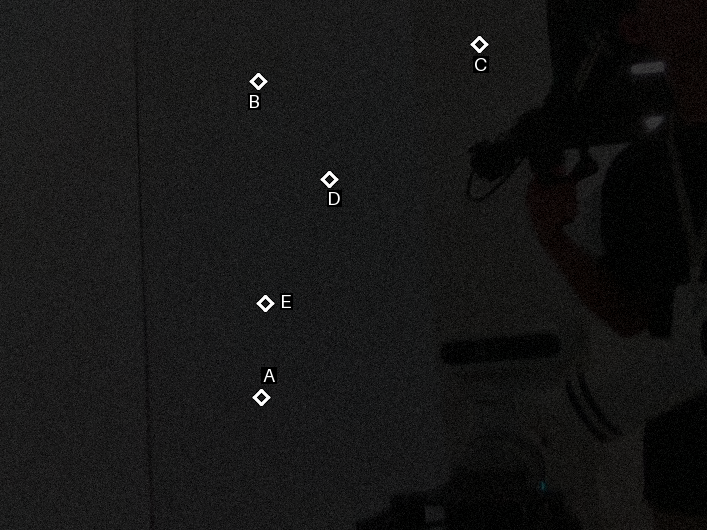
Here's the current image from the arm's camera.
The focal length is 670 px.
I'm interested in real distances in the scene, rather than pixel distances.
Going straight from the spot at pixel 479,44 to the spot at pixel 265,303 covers 1.155 m.
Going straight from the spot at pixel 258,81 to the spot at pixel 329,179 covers 0.164 m.
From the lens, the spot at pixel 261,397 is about 0.854 m away.
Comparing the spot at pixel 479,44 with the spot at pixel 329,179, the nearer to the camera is the spot at pixel 329,179.
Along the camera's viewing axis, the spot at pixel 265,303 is 0.865 m out.
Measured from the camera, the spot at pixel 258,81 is 0.897 m away.
